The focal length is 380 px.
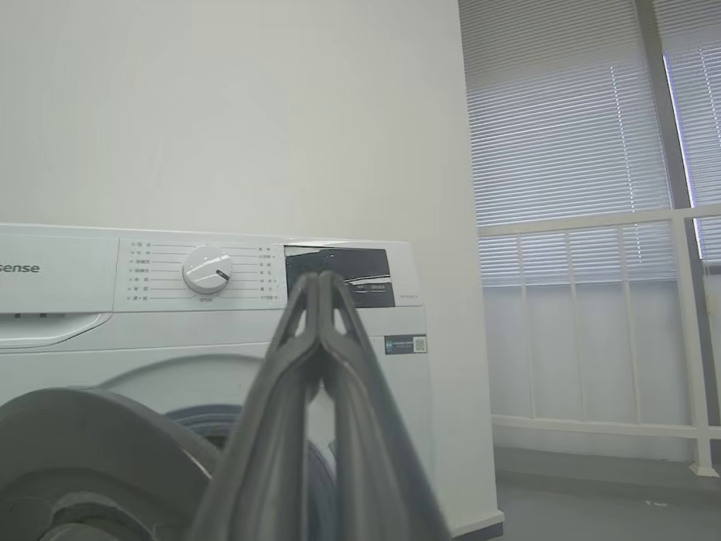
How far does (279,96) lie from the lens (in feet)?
3.507

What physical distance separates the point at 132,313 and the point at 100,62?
33.03 inches

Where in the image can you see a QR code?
[420,345]

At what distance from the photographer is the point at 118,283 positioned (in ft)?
1.328

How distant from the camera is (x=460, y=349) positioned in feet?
4.299

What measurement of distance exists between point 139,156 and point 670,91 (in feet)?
6.431

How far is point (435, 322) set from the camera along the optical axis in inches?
49.38

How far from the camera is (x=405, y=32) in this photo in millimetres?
1321

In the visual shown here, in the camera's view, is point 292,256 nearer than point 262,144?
Yes

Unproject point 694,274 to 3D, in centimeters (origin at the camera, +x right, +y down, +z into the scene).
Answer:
(132.9, 1.7, 155.1)

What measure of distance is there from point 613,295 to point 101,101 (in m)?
1.967

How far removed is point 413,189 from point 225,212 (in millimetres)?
622

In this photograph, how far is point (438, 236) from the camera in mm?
1304

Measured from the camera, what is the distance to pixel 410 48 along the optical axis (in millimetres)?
1319

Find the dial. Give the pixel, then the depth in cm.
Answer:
[206, 270], 43.7 cm

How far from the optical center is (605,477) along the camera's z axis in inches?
62.27

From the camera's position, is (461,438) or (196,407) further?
(461,438)

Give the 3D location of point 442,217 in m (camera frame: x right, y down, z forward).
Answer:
(0.277, -0.182, 1.316)

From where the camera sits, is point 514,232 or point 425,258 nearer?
point 425,258
